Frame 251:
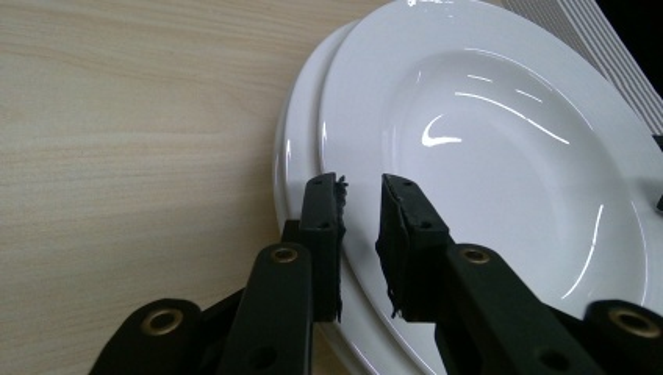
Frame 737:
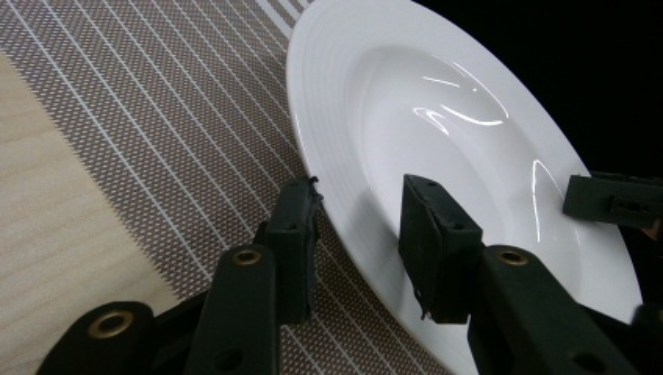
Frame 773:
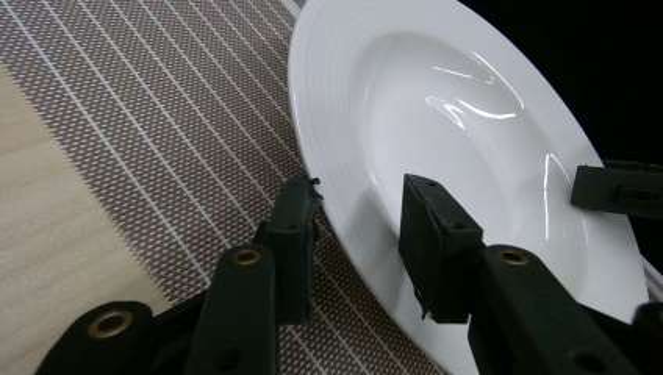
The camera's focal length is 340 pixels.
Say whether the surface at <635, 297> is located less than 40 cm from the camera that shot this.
Yes
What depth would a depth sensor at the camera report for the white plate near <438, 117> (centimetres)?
20.4 cm
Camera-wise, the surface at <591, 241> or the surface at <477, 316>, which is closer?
The surface at <477, 316>
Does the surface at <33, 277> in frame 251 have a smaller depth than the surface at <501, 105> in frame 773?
Yes
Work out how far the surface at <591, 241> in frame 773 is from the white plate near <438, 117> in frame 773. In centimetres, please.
11.0 cm
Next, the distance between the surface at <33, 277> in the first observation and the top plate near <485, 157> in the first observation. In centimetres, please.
21.3 cm
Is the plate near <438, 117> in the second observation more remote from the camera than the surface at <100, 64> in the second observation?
Yes
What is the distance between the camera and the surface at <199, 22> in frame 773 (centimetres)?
17.6 cm
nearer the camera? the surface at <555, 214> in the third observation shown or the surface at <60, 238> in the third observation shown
The surface at <60, 238> in the third observation shown
